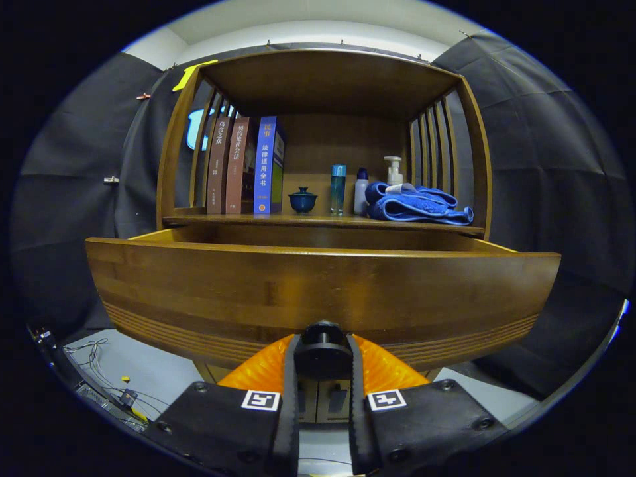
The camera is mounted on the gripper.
**Compared with the small dark blue lidded cup at x=302, y=198, is the point at x=240, y=218 closer to the camera?**
Yep

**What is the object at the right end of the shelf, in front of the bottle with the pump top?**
It is a bundled-up blue towel.

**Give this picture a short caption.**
Gripper facing an open wooden drawer

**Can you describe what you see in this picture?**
I see my gripper in front of a wooden cabinet with an open drawer, and a shelf above it holding books, a lidded cup, some bottles and a blue towel, with dark curtains around.

